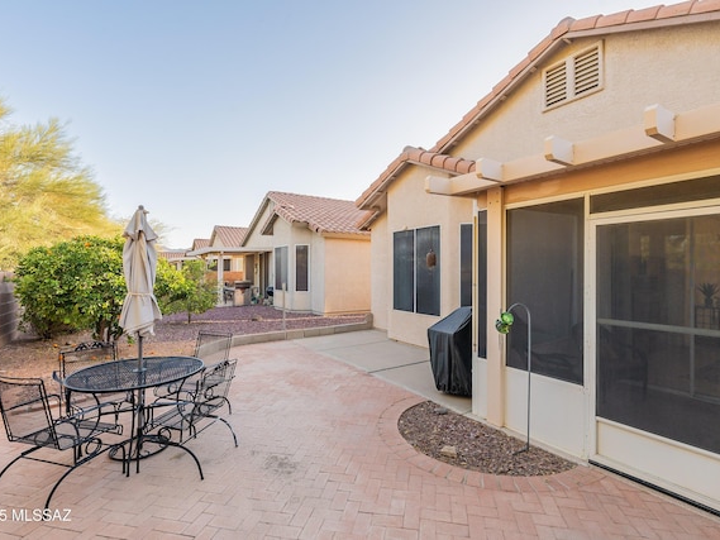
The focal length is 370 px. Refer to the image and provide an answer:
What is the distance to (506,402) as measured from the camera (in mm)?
4921

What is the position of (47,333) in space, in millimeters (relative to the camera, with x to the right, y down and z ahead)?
(-8155, 1652, 9762)

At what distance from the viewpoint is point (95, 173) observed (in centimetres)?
1656

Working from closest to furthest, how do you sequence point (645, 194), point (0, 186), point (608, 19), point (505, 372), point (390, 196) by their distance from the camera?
point (645, 194) → point (505, 372) → point (608, 19) → point (390, 196) → point (0, 186)

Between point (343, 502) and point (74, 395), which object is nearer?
point (343, 502)

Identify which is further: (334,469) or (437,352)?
(437,352)

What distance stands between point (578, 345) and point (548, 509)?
1741 millimetres

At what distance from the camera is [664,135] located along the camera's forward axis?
9.73ft

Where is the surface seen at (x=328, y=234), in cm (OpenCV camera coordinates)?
(-126, -143, 1489)

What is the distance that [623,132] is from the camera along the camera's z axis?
3405 millimetres

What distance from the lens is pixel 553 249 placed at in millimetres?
4419

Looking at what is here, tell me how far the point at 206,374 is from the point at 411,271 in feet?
21.4

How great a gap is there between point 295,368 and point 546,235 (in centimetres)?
562

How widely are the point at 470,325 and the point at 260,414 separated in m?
3.57

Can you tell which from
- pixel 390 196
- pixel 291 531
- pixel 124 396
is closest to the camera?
pixel 291 531

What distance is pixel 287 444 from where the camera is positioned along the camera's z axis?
178 inches

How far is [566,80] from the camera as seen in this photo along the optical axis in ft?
27.9

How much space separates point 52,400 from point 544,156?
7617mm

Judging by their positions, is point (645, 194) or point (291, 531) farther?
point (645, 194)

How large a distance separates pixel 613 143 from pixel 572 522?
135 inches

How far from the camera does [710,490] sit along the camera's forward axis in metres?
3.18

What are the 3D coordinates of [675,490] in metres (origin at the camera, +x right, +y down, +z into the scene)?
(2.93, 2.04, 3.37)

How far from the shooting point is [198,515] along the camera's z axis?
321 cm
